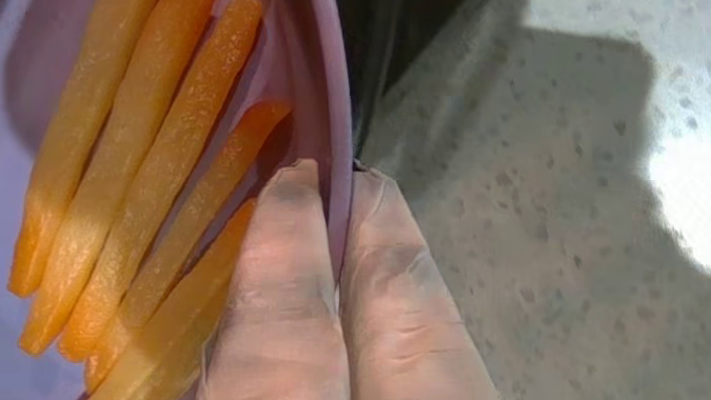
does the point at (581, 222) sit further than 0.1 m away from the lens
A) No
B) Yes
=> B
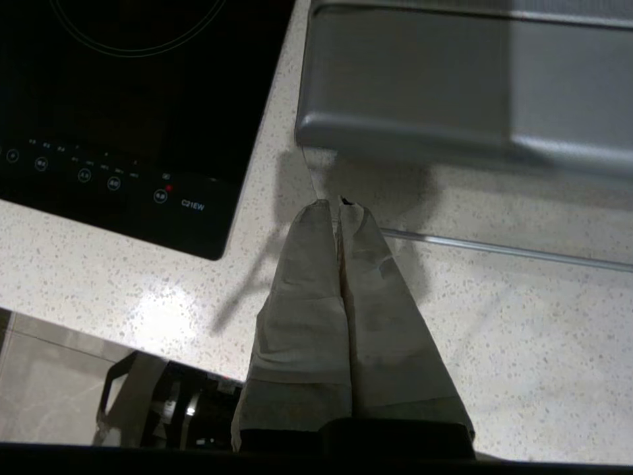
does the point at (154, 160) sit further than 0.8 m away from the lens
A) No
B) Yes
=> A
